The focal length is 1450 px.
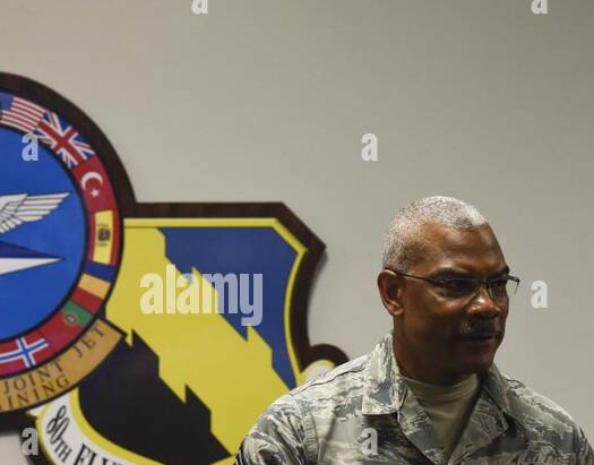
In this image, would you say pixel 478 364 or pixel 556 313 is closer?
pixel 478 364

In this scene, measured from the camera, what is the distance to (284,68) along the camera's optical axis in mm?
3719

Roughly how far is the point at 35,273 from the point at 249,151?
62 centimetres

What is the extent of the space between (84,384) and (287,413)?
1.26 m

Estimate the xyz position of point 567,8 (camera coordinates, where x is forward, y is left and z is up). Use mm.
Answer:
(3834, -691, 571)

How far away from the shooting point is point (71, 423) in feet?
11.7

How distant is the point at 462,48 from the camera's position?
3.79 m

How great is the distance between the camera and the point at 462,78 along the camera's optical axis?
3.79 metres

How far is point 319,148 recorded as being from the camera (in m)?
3.72

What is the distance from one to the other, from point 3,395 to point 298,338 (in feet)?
2.46

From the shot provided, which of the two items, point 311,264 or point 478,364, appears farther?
point 311,264

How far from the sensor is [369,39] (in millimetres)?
3757

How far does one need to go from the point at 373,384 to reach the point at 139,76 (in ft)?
4.87

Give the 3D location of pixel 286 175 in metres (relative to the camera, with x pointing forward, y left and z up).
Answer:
(3.70, 0.03, 0.14)

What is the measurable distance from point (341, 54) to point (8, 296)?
41.0 inches

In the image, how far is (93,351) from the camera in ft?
11.8

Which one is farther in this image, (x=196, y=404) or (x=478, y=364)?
(x=196, y=404)

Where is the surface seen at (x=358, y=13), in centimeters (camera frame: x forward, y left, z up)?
(376, -15, 55)

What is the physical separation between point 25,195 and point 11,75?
0.30 m

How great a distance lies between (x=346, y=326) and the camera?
3.69 meters

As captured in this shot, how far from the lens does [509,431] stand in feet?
7.98
